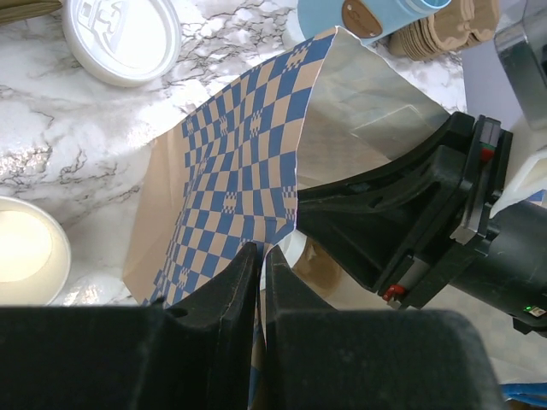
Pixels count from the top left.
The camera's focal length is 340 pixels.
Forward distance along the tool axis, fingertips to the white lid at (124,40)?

22.2 centimeters.

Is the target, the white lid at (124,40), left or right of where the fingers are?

Left.

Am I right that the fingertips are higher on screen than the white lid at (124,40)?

No.

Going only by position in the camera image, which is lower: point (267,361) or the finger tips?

Point (267,361).

